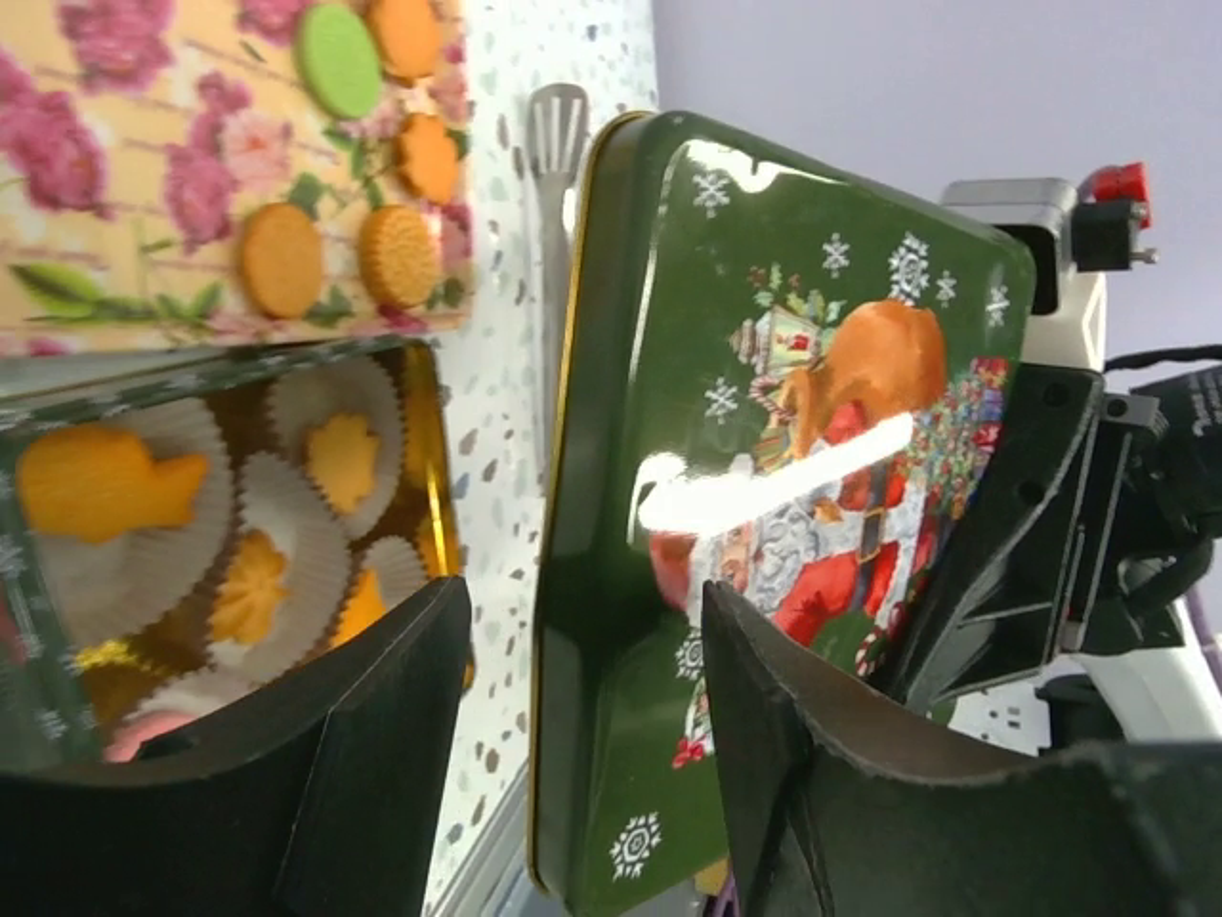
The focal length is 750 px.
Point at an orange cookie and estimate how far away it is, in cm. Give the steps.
Pixel: (281, 243)
Endpoints: (282, 203), (282, 318)
Apparent size = 318 − 203 = 115 px
True size ≈ 4.5 cm
Distance from the camera = focal length × true size ÷ apparent size = 750 × 4.5 ÷ 115 = 29.3 cm
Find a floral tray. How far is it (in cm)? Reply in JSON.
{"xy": [159, 119], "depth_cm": 24.6}
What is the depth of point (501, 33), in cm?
44.6
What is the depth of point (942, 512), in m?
0.219
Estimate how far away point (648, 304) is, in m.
0.128
